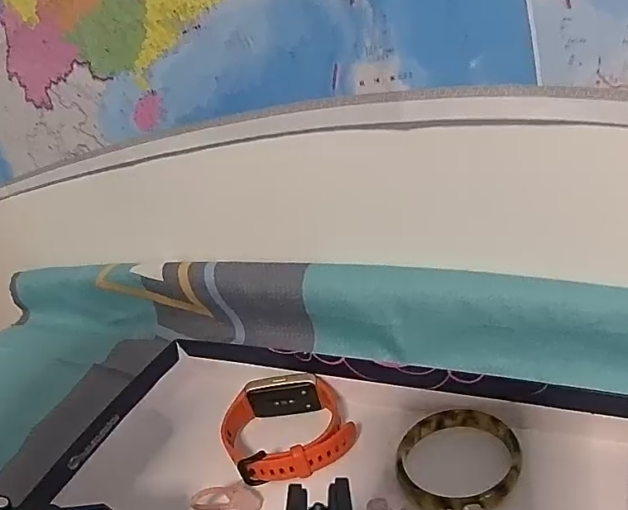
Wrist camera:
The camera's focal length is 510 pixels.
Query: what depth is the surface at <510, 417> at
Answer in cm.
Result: 23
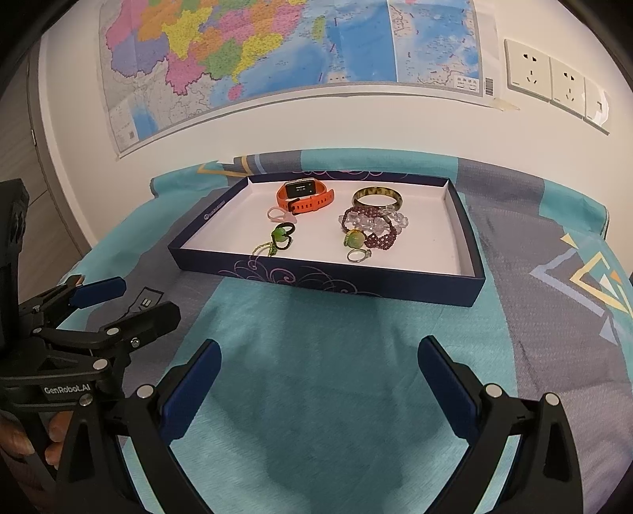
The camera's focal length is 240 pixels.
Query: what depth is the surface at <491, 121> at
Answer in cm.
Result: 24
